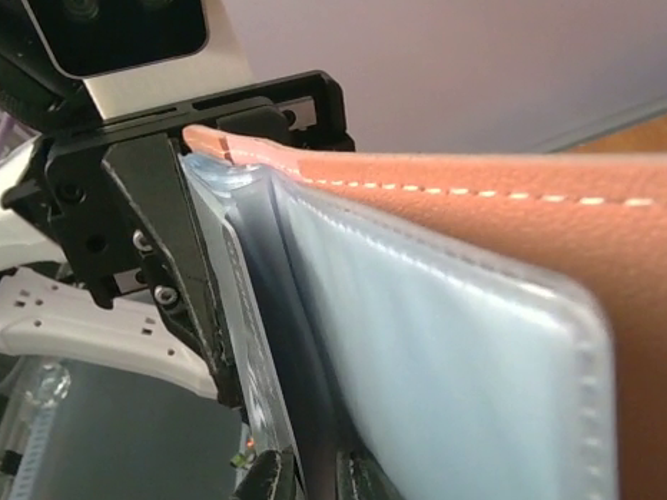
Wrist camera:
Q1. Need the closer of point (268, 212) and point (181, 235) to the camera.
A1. point (268, 212)

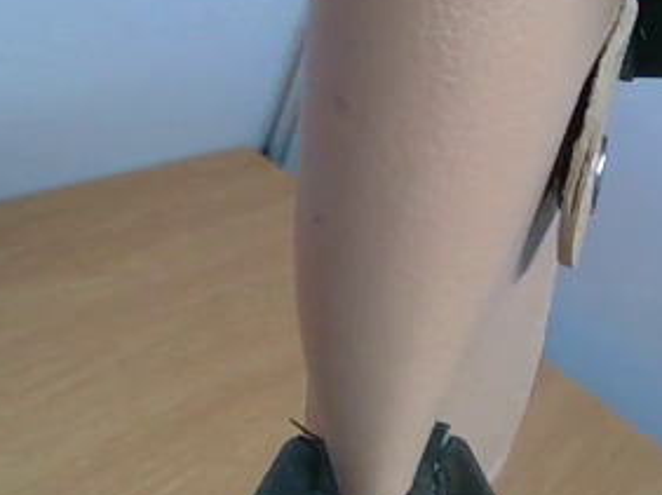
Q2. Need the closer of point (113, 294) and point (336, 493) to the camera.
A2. point (336, 493)

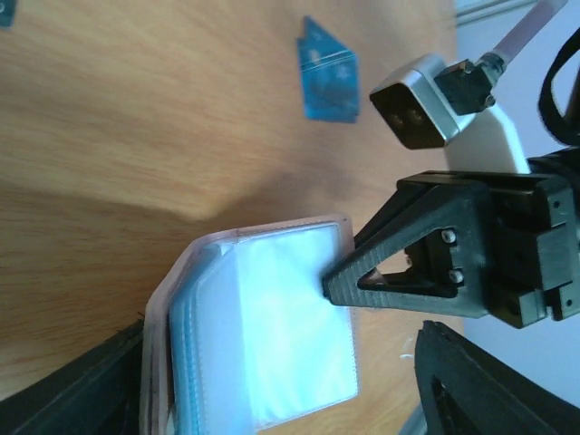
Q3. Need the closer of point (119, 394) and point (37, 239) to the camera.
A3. point (119, 394)

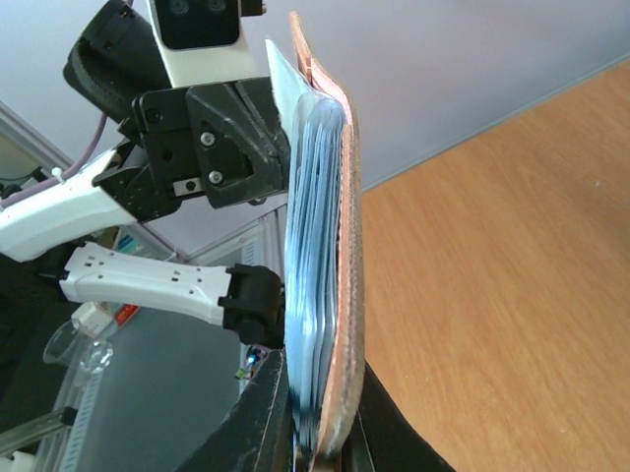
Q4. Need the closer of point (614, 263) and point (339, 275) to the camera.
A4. point (339, 275)

